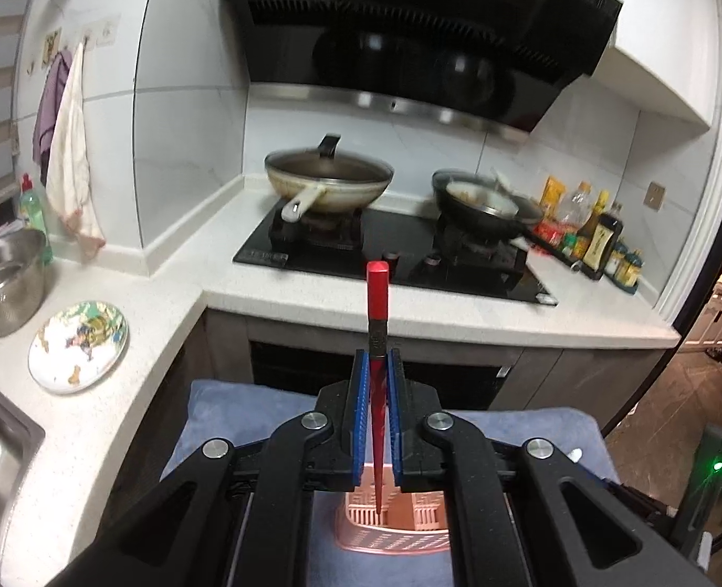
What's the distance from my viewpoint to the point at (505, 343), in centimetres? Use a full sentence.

Along the camera's viewing axis, the point at (505, 343) is 60.9cm out.

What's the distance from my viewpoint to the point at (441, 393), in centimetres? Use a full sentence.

Along the camera's viewing axis, the point at (441, 393) is 71.9cm out.

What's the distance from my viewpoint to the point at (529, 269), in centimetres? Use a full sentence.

Along the camera's viewing axis, the point at (529, 269) is 81.0cm out.

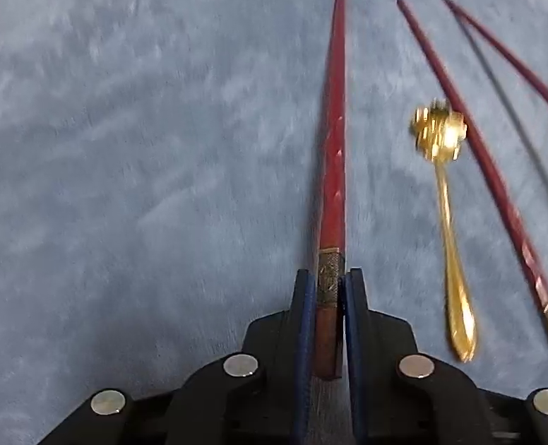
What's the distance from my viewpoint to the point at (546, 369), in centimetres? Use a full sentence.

Along the camera's viewing axis, the point at (546, 369) is 15.5cm out.

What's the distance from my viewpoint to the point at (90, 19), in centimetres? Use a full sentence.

Along the camera's viewing axis, the point at (90, 19) is 22.0cm out.

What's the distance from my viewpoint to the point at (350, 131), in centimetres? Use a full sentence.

Along the camera's viewing axis, the point at (350, 131) is 19.7cm out.

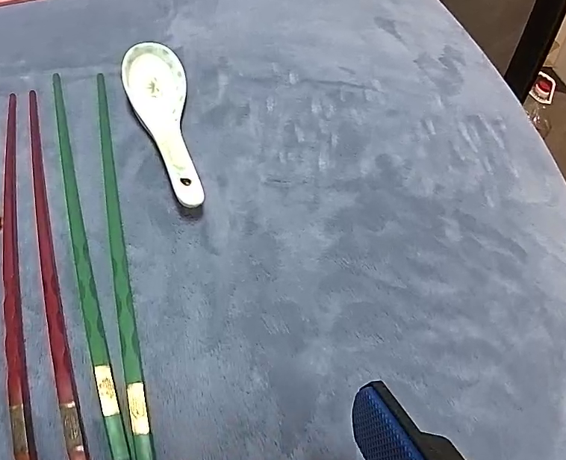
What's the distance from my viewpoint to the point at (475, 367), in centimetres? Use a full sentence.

Along the camera's viewing axis, the point at (475, 367) is 19.3cm out.

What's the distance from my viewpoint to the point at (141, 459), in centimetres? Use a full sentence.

Along the camera's viewing axis, the point at (141, 459) is 14.6cm out.

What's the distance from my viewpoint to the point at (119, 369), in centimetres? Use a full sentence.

Along the camera's viewing axis, the point at (119, 369) is 16.8cm out.

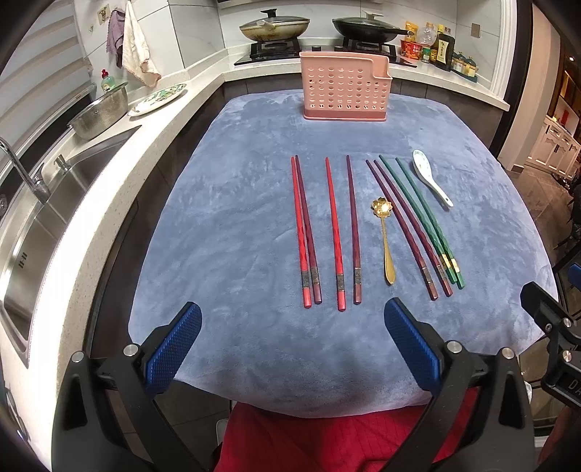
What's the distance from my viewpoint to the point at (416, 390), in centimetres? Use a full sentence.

Along the camera's viewing axis, the point at (416, 390) is 15.4cm out.

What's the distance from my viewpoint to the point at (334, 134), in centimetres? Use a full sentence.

Along the camera's viewing axis, the point at (334, 134) is 39.0cm out.

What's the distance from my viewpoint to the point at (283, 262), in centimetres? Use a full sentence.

Along the camera's viewing axis, the point at (283, 262) is 25.0cm out.

